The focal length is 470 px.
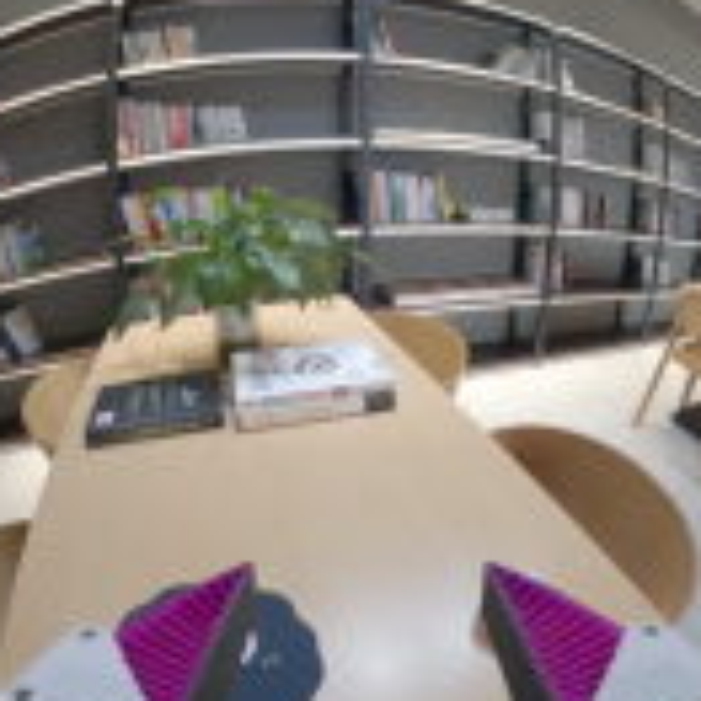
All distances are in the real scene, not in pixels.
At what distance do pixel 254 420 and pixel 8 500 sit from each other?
5.814 feet

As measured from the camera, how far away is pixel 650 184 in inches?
109.72

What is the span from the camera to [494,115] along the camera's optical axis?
7.750ft

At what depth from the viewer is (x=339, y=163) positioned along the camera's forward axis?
228.8cm

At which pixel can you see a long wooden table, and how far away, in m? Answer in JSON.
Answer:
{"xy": [296, 516], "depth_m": 0.549}

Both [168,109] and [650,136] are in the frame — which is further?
[650,136]

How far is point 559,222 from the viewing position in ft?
8.303

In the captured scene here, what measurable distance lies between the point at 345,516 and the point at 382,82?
2.252 meters

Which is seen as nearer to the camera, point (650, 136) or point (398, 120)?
point (398, 120)

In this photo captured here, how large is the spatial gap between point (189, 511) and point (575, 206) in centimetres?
275.9

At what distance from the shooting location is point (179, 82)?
1866 mm

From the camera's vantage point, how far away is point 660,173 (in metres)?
2.583

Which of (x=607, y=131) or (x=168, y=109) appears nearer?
(x=168, y=109)

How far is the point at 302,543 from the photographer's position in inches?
19.92

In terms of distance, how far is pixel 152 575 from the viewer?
17.67 inches

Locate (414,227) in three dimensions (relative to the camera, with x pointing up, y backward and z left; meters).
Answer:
(0.609, -2.237, -0.312)

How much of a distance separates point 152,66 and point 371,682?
215.1 cm

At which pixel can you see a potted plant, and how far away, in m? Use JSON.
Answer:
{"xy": [243, 264], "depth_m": 0.810}

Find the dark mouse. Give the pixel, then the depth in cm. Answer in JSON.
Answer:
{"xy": [259, 676], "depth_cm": 33.8}

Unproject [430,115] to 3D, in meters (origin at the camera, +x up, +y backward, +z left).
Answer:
(1.273, -2.264, -0.420)
